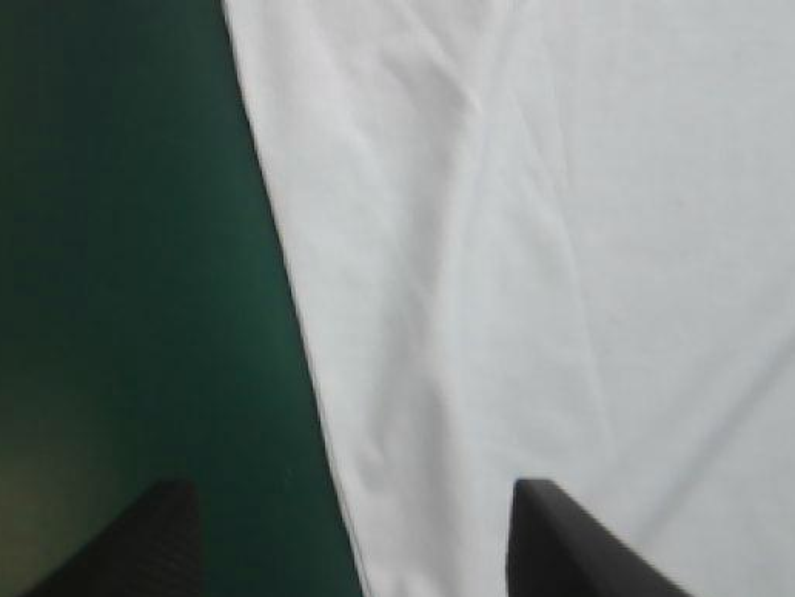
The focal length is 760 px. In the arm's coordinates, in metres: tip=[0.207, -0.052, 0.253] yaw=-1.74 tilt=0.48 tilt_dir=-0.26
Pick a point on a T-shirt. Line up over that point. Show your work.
T-shirt: pixel (592, 279)
Spot straight below the gripper: (338, 466)
Error right in the picture ≈ 0.104 m
Error up in the picture ≈ 0.072 m
Picture right, in the arm's axes = (cos(yaw), sin(yaw)) = (cos(-1.74), sin(-1.74)) = (-0.168, -0.986)
Picture up, in the arm's axes = (-sin(yaw), cos(yaw)) = (0.986, -0.168)
Move = error right * picture right + error up * picture up = 0.104 * (-0.168, -0.986) + 0.072 * (0.986, -0.168) = (0.054, -0.115) m
New position = tip + move = (0.207, -0.052) + (0.054, -0.115) = (0.261, -0.167) m
Distance to move = sqrt(0.054^2 + (-0.115)^2) = 0.127 m
Lined up to begin with (within 0.02 m)? 0.127 >= 0.02, so no
